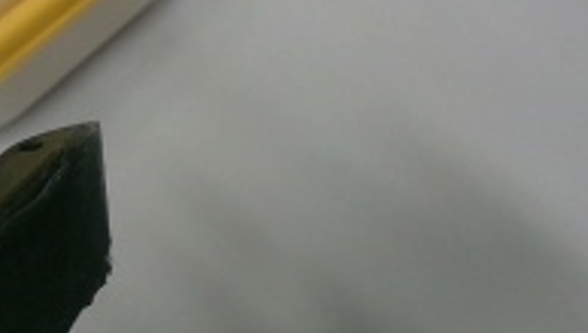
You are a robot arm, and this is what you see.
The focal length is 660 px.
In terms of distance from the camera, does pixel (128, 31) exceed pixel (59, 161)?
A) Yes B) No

A

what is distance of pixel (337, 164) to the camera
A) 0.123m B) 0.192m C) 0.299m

B

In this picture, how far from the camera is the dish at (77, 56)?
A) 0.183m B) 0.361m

A

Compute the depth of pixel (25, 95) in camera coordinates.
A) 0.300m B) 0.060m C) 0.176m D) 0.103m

C

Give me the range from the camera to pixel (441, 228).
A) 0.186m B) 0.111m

A

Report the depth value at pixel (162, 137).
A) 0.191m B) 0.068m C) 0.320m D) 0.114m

A

